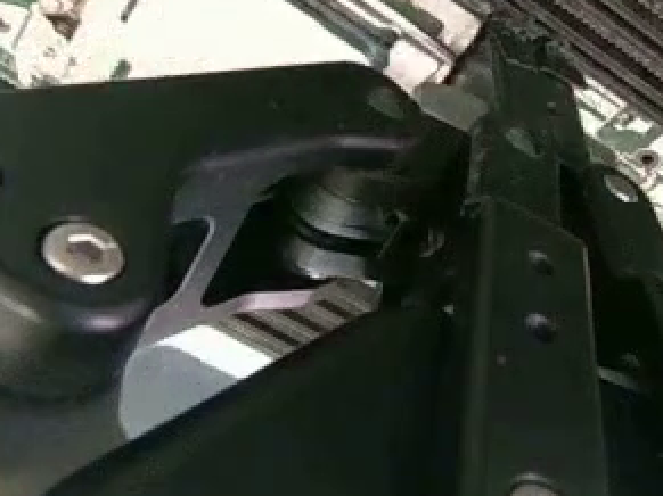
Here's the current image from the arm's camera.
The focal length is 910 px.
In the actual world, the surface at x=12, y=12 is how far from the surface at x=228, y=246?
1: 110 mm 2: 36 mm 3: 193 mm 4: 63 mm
1
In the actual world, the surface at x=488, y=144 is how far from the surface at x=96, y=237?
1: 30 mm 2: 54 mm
2
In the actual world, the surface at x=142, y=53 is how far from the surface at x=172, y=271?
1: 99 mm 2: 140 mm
1
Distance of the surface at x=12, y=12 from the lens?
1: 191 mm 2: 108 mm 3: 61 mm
1
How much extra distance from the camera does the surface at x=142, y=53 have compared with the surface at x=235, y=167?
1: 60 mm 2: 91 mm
2
